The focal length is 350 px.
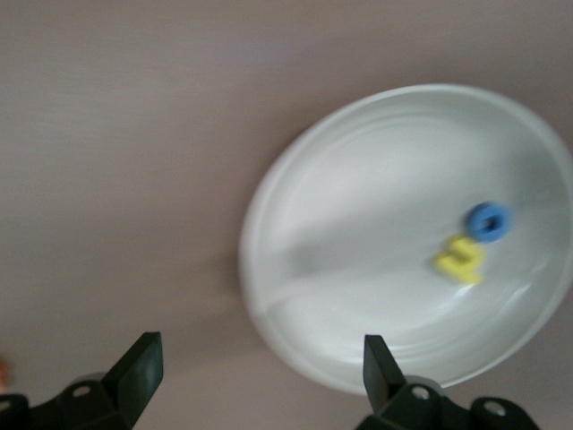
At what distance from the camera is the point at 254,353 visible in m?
0.255

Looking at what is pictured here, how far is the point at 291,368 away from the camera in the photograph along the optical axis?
0.854ft

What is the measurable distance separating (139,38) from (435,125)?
17.3 centimetres

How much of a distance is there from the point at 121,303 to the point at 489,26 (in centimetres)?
28.5

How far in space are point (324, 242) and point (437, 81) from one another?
0.380 feet

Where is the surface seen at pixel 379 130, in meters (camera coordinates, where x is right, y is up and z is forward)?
(0.052, 0.050, 0.199)

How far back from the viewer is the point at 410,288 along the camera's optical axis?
0.770 ft

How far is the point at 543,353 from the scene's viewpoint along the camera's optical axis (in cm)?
26.1

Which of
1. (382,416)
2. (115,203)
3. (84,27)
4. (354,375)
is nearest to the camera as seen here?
(382,416)

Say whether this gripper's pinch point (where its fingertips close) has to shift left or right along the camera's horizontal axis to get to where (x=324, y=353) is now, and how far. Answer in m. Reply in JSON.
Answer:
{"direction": "right", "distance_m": 0.035}

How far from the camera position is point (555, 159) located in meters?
0.191

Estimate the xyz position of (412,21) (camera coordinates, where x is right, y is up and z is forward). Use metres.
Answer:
(0.068, 0.107, 0.188)

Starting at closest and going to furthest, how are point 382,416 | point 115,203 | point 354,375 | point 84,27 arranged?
point 382,416, point 84,27, point 115,203, point 354,375

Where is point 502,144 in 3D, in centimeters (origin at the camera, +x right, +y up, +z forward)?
(12.4, 4.1, 19.9)

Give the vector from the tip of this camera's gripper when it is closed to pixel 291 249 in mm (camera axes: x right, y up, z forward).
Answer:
(13, 39, 58)

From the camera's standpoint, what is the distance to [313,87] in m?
0.198

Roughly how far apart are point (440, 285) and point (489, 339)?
50 mm

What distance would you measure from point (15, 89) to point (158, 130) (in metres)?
0.081

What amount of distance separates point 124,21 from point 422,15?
0.162m

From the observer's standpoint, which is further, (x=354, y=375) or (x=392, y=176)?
(x=354, y=375)

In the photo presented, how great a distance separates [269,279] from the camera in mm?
218

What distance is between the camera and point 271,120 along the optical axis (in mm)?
203

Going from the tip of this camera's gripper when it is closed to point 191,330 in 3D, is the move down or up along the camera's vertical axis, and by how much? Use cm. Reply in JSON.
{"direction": "down", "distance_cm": 2.2}

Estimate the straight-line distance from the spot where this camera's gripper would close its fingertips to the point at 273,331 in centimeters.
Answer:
5.5

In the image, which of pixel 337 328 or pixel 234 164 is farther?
pixel 337 328

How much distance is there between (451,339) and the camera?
0.242m

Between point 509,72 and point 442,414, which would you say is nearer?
point 442,414
